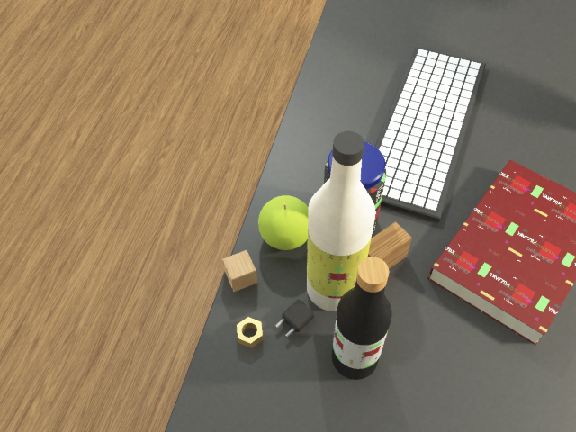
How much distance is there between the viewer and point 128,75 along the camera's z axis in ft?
6.615

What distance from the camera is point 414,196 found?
0.881m

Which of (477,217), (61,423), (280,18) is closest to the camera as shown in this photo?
(477,217)

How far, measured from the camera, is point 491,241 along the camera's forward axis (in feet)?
2.662

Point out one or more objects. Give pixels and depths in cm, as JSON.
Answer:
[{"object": "block", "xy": [391, 245], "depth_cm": 79.2}, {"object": "charger", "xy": [296, 317], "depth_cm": 76.9}]

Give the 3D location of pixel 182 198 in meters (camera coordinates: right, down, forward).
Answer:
(-0.311, -0.052, 1.717)

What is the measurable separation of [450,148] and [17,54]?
1749 mm

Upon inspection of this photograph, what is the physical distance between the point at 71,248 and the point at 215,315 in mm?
975

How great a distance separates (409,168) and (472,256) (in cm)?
18.0

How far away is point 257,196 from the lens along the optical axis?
0.903 m

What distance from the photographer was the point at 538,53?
3.527ft

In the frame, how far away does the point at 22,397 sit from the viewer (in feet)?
4.576

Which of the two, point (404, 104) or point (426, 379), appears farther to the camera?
point (404, 104)

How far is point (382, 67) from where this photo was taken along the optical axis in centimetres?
106.1

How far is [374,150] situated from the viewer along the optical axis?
76.6 centimetres

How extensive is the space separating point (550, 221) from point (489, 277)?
0.136 m

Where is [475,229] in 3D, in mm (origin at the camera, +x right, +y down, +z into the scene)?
(264, 20, 823)

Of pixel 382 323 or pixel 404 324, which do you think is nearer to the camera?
pixel 382 323
